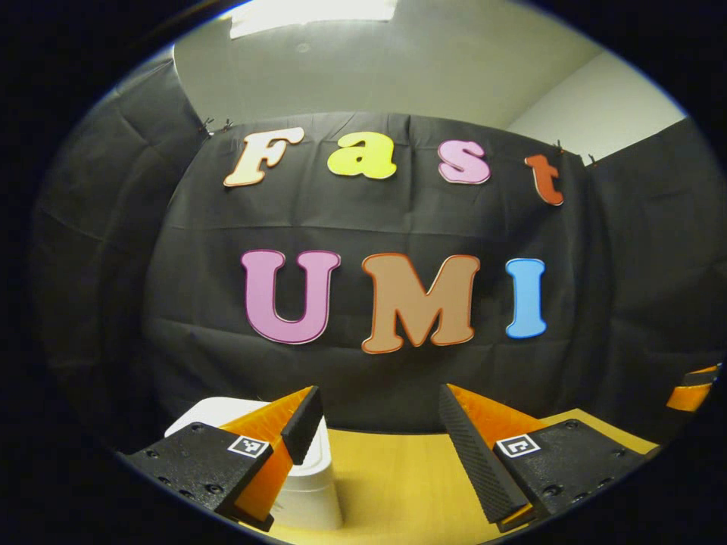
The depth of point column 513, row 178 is sixty-five centimetres.
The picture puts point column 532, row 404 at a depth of fifty-four centimetres.
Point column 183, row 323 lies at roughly sixty-three centimetres from the camera.
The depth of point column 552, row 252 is sixty centimetres.
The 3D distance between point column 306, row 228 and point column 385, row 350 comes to forty-five centimetres.
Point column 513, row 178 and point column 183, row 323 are one hundred twenty-six centimetres apart.
